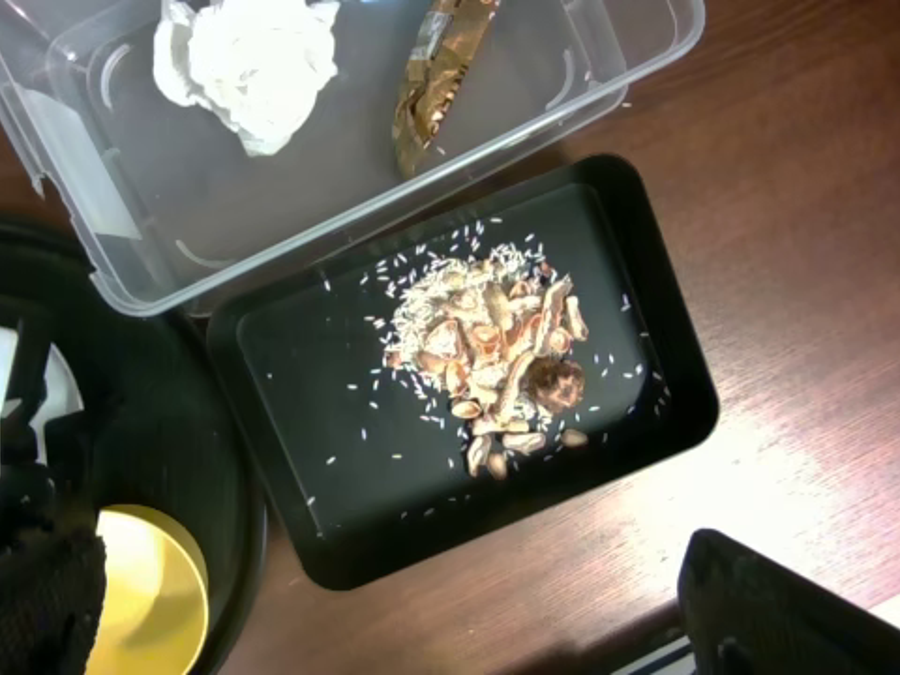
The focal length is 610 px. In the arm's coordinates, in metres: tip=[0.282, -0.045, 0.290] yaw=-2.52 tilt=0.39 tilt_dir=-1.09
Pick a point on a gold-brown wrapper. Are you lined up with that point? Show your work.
Gold-brown wrapper: at (450, 34)
Spot straight below the gripper: (365, 373)
Error right in the image ≈ 0.049 m
Error up in the image ≈ 0.201 m
Image right, in the arm's axes = (cos(yaw), sin(yaw)) = (cos(-2.52), sin(-2.52)) = (-0.813, -0.582)
Image up, in the arm's axes = (-sin(yaw), cos(yaw)) = (0.582, -0.813)
Move = error right × image right + error up × image up = 0.049 × (-0.813, -0.582) + 0.201 × (0.582, -0.813) = (0.077, -0.192) m
New position = tip + move = (0.282, -0.045) + (0.077, -0.192) = (0.359, -0.237) m
Distance to move = √(0.077² + (-0.192)²) = 0.207 m
Lined up (within 0.02 m)? 0.207 ≥ 0.02, so no
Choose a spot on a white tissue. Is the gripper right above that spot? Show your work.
White tissue: at (246, 49)
Spot straight below the gripper: (365, 373)
Error right in the image ≈ -0.063 m
Error up in the image ≈ 0.175 m
Image right, in the arm's axes = (cos(yaw), sin(yaw)) = (cos(-2.52), sin(-2.52)) = (-0.813, -0.582)
Image up, in the arm's axes = (-sin(yaw), cos(yaw)) = (0.582, -0.813)
Move = error right × image right + error up × image up = -0.063 × (-0.813, -0.582) + 0.175 × (0.582, -0.813) = (0.153, -0.106) m
New position = tip + move = (0.282, -0.045) + (0.153, -0.106) = (0.435, -0.151) m
Distance to move = √(0.153² + (-0.106)²) = 0.186 m
Lined up (within 0.02 m)? 0.186 ≥ 0.02, so no
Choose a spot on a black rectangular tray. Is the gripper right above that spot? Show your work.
Black rectangular tray: at (375, 494)
Spot straight below the gripper: (365, 373)
Error right in the image ≈ 0.007 m
Error up in the image ≈ -0.079 m
Image right, in the arm's axes = (cos(yaw), sin(yaw)) = (cos(-2.52), sin(-2.52)) = (-0.813, -0.582)
Image up, in the arm's axes = (-sin(yaw), cos(yaw)) = (0.582, -0.813)
Move = error right × image right + error up × image up = 0.007 × (-0.813, -0.582) + (-0.079) × (0.582, -0.813) = (-0.052, 0.060) m
New position = tip + move = (0.282, -0.045) + (-0.052, 0.060) = (0.230, 0.015) m
Distance to move = √((-0.052)² + 0.060²) = 0.079 m
Lined up (within 0.02 m)? 0.079 ≥ 0.02, so no
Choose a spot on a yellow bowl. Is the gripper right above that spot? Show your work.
Yellow bowl: at (150, 640)
Spot straight below the gripper: (365, 373)
Error right in the image ≈ -0.136 m
Error up in the image ≈ -0.169 m
Image right, in the arm's axes = (cos(yaw), sin(yaw)) = (cos(-2.52), sin(-2.52)) = (-0.813, -0.582)
Image up, in the arm's axes = (-sin(yaw), cos(yaw)) = (0.582, -0.813)
Move = error right × image right + error up × image up = -0.136 × (-0.813, -0.582) + (-0.169) × (0.582, -0.813) = (0.012, 0.217) m
New position = tip + move = (0.282, -0.045) + (0.012, 0.217) = (0.294, 0.172) m
Distance to move = √(0.012² + 0.217²) = 0.217 m
Lined up (within 0.02 m)? 0.217 ≥ 0.02, so no
